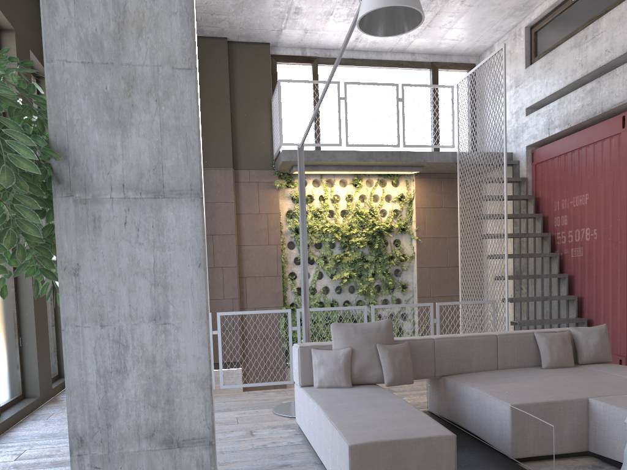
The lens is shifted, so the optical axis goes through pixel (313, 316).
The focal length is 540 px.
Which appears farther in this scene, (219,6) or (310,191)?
(310,191)

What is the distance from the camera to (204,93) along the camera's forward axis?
27.0ft

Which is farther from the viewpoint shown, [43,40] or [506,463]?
[506,463]

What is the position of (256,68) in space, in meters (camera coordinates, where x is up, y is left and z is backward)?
(3.91, 0.89, -8.47)

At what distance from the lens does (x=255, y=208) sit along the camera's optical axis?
28.1 feet

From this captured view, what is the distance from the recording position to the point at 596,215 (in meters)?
6.85

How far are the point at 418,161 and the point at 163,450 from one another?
7406mm

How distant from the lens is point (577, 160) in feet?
23.4

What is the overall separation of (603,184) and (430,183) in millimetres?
2929

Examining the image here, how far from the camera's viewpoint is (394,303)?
9.17 m

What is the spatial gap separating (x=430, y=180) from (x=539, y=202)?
72.4 inches

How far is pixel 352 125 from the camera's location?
353 inches

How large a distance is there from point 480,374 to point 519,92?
543 centimetres

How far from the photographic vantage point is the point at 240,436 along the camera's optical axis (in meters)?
4.74

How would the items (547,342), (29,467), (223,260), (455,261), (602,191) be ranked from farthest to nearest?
(455,261) > (223,260) > (602,191) > (547,342) > (29,467)

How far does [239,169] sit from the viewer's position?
27.9 ft

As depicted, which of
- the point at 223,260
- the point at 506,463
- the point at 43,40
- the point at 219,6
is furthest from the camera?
the point at 223,260

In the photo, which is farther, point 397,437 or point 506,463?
point 506,463

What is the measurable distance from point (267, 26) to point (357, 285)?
419 cm

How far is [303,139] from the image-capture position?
5323mm

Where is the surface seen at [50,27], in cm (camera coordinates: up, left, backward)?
(78, 71, -145)

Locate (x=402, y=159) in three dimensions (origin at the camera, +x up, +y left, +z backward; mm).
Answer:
(2360, -1343, -8096)

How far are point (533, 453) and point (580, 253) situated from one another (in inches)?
171
